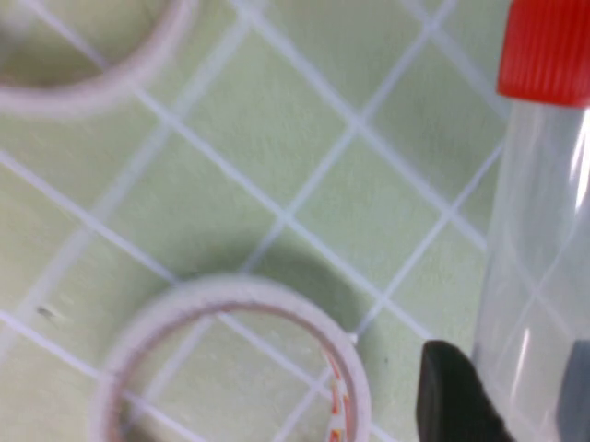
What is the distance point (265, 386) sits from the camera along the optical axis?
0.220 metres

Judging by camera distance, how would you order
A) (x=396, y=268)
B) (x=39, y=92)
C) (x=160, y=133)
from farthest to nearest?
(x=396, y=268) > (x=160, y=133) > (x=39, y=92)

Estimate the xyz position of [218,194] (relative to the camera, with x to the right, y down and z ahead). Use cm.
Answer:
(-2.5, -1.2, 20.6)

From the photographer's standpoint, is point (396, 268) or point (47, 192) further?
point (396, 268)

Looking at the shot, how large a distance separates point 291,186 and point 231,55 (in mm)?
52

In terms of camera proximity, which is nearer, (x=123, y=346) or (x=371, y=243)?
(x=123, y=346)

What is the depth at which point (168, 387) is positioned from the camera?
0.694 feet

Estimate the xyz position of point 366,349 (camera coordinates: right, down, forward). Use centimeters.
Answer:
(3.2, 5.0, 22.9)

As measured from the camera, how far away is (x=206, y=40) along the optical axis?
0.195 metres

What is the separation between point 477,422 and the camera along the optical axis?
82 millimetres

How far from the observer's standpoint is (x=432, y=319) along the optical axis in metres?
0.233

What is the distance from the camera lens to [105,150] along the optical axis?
0.639 feet

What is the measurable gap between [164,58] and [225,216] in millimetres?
60

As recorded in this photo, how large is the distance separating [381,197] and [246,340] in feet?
0.253

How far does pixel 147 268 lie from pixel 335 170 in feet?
0.261

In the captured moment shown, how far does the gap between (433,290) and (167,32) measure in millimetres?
143

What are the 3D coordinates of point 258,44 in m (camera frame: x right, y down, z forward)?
(-0.010, -0.065, 0.199)

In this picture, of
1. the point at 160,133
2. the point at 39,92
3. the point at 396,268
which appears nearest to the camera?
the point at 39,92

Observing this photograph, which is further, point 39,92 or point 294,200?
point 294,200

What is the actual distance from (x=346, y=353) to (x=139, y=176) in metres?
0.100

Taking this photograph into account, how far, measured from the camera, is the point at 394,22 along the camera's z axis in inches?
8.24

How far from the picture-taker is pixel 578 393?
0.356ft

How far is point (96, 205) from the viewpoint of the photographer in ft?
0.648
